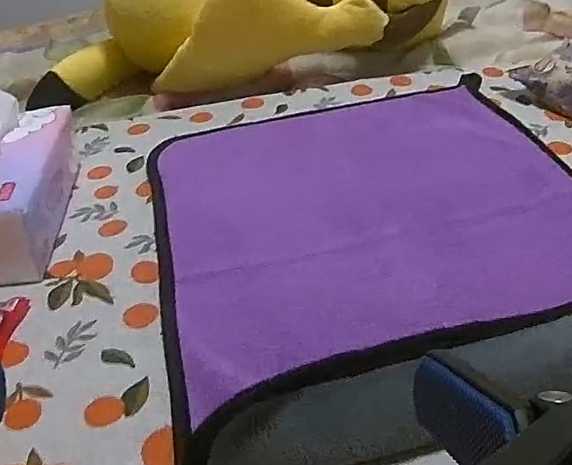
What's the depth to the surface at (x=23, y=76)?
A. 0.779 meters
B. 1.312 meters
A
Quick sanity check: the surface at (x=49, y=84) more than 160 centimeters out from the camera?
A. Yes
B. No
B
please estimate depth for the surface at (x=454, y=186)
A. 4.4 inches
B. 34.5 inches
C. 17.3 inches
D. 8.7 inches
C
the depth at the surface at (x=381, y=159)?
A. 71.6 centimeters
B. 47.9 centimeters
B
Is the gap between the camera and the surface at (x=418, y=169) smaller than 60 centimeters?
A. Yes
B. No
A
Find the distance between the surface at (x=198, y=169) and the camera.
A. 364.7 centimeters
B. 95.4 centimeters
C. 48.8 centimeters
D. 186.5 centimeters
C
